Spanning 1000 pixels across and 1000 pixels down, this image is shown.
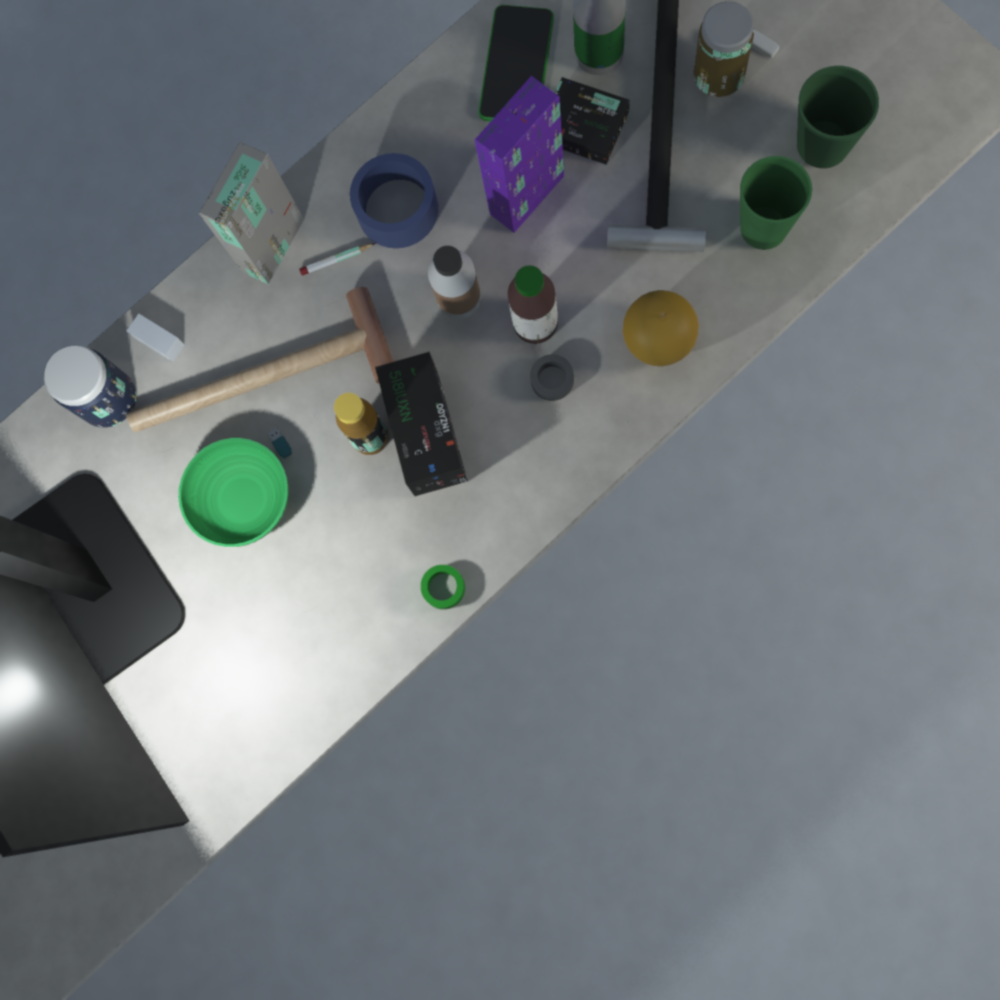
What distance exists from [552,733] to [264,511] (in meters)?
0.946

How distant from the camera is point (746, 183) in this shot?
54.27 inches

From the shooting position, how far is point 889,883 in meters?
2.123

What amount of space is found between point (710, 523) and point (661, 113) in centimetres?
95.5

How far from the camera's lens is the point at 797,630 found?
221.5cm

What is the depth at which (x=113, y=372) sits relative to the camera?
140.1 centimetres

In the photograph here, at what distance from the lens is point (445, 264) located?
1.348m

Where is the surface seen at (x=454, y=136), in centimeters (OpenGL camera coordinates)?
(-5.4, 43.0, -150.6)

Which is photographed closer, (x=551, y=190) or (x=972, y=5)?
(x=551, y=190)

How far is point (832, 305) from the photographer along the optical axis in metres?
2.324

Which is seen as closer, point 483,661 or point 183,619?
point 183,619

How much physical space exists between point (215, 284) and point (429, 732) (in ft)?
3.321

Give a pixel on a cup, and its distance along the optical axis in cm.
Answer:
[772,200], 143.8 cm

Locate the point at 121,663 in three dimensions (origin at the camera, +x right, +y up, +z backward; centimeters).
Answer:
(-41.7, -18.0, -140.3)

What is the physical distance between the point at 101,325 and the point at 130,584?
3.770ft

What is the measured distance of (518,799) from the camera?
219.6 centimetres

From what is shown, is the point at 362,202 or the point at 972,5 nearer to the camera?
the point at 362,202

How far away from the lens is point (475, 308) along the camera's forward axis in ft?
4.768

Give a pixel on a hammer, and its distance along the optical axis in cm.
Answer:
[660, 154], 145.4 cm
